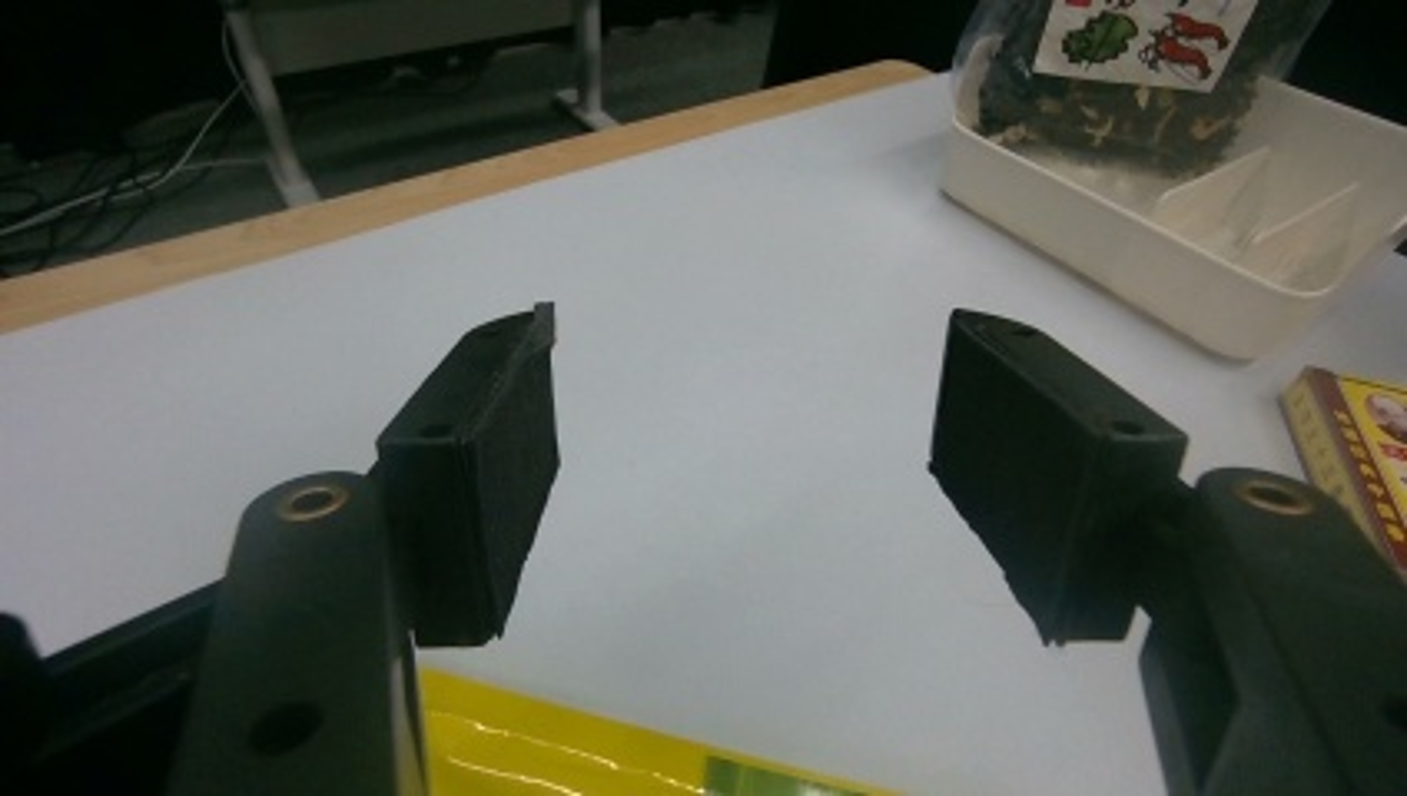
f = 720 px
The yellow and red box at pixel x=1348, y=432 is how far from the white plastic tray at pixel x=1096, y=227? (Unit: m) 0.151
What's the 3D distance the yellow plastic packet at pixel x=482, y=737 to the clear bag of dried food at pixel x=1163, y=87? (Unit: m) 0.472
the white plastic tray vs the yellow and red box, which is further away white plastic tray
